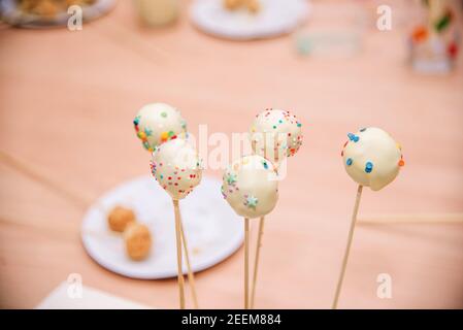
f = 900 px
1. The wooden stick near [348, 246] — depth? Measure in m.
0.648
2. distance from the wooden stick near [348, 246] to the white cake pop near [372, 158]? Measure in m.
0.083
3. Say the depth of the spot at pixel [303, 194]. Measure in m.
0.862
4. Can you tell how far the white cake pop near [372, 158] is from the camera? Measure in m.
0.596
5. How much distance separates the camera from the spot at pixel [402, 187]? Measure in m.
0.862
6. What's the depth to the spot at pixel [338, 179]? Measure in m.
0.879
